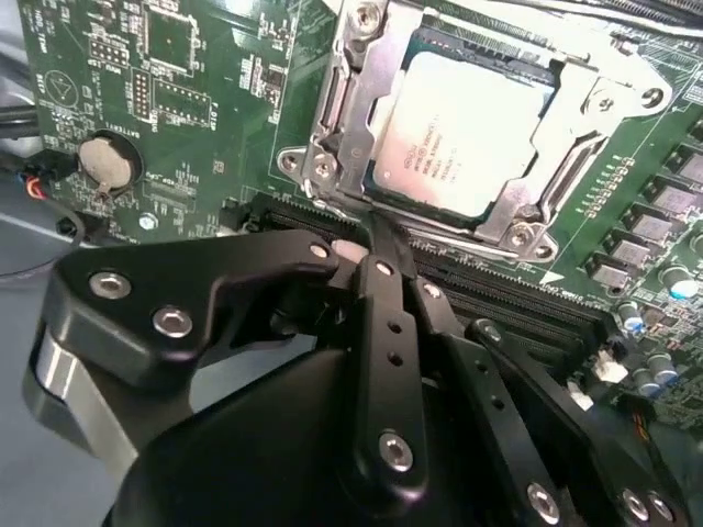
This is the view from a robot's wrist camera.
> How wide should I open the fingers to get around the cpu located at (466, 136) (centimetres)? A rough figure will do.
4
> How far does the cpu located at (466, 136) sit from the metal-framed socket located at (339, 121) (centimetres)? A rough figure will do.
4
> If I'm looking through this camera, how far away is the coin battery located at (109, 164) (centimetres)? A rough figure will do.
16
